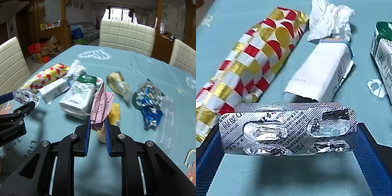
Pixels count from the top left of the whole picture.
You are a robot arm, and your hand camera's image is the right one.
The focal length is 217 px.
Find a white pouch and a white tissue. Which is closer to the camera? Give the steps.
White pouch: pixel (322, 70), depth: about 18.9 cm
White tissue: pixel (328, 15), depth: about 25.5 cm
Compare the depths: 18.9 < 25.5
Closer: white pouch
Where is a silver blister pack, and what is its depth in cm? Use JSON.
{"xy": [288, 129], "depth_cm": 10.9}
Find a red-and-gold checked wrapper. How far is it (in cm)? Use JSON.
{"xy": [250, 63], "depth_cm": 19.3}
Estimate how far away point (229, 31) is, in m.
0.302
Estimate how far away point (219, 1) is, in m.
0.387
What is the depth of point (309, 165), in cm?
15.6
